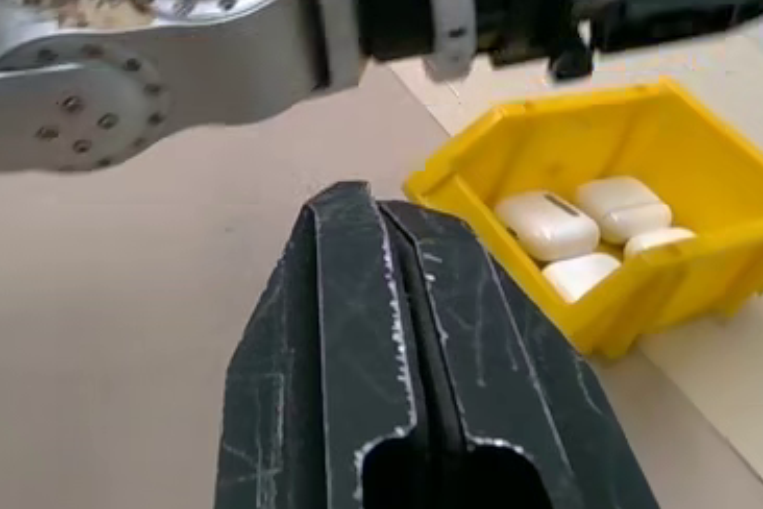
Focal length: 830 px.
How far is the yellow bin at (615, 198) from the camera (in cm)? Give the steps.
True size ~ 15.0 cm
Opposite edges: (510, 105), (736, 306)
Size in pixels = sqrt((736 - 510)**2 + (306 - 105)**2) = 302 px
Depth = focal length * true size / size in pixels = 830 * 15.0 / 302 = 41.2 cm
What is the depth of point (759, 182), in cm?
42.6
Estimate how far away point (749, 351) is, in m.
0.412
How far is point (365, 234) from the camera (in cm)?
7.8
